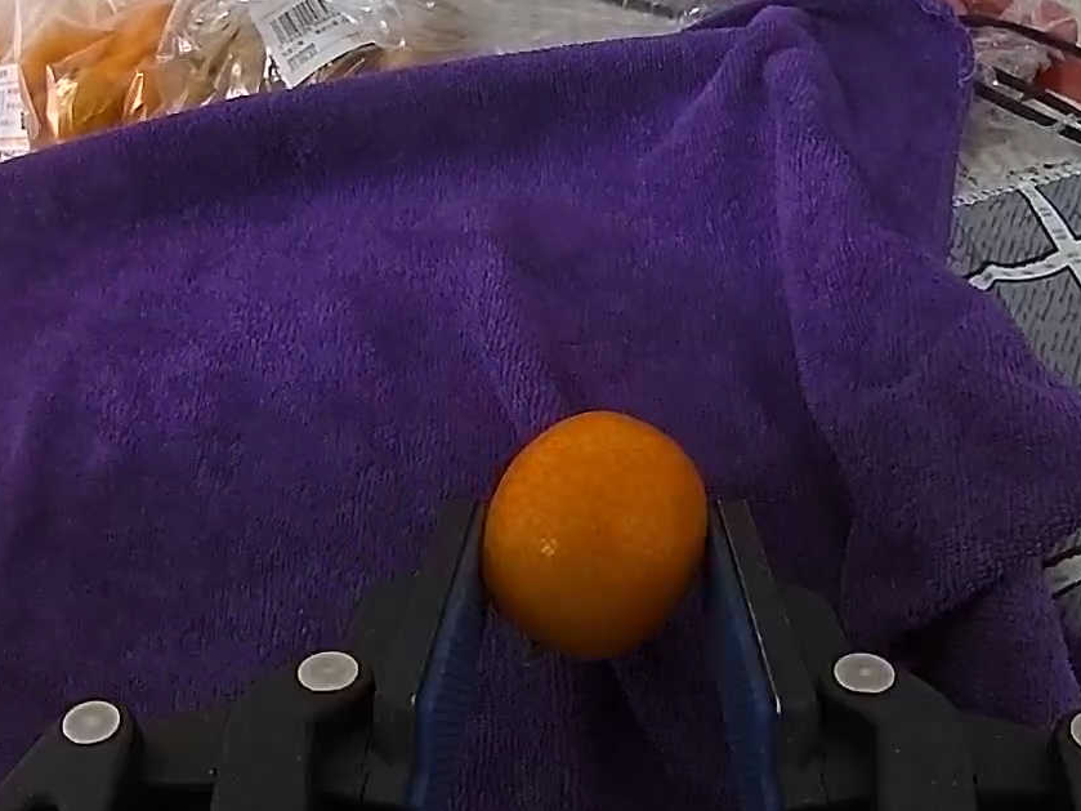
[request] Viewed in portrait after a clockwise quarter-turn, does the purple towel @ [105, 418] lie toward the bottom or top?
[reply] Top
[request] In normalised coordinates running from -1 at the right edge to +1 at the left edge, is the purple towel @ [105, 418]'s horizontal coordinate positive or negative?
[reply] Positive
